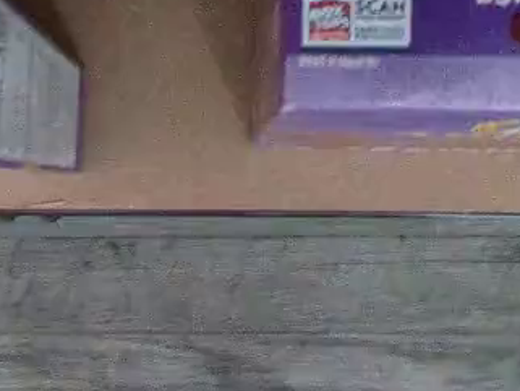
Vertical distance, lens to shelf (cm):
43.0
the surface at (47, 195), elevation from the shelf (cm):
0.0
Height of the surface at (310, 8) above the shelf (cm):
20.5
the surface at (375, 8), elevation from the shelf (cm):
20.5
